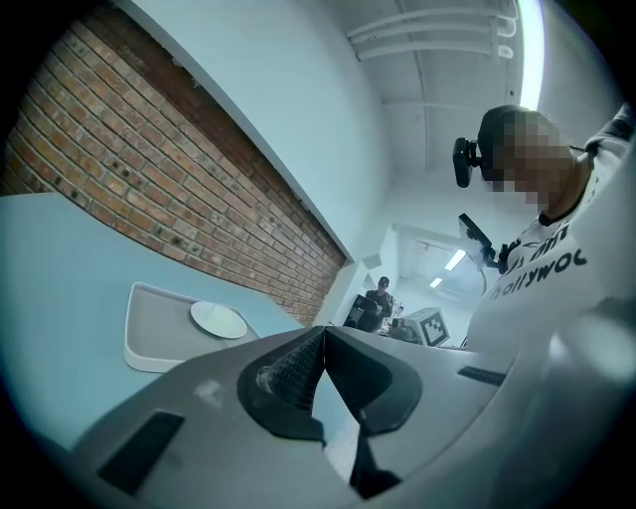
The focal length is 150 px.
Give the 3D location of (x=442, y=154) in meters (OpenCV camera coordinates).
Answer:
(1.717, -1.404, 1.546)

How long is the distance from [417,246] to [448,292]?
241.2 centimetres

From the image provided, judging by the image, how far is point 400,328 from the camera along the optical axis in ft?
0.934

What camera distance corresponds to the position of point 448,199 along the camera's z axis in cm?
157.7

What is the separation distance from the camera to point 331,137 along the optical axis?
87.0cm

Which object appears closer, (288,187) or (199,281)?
(199,281)

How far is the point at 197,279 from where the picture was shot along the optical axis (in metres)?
0.515

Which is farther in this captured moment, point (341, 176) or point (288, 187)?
point (341, 176)

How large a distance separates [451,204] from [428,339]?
2.138 metres

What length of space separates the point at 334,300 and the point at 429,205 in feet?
5.689

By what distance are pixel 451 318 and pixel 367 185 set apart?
492.1cm

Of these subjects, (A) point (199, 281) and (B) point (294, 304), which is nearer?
(A) point (199, 281)

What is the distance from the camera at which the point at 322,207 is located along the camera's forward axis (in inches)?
40.52

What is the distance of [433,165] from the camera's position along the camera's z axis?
5.959 ft

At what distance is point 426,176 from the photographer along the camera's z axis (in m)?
1.841

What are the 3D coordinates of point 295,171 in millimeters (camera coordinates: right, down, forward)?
(-141, -453, 761)

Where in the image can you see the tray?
(154,333)

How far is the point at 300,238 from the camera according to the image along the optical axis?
1.140 m
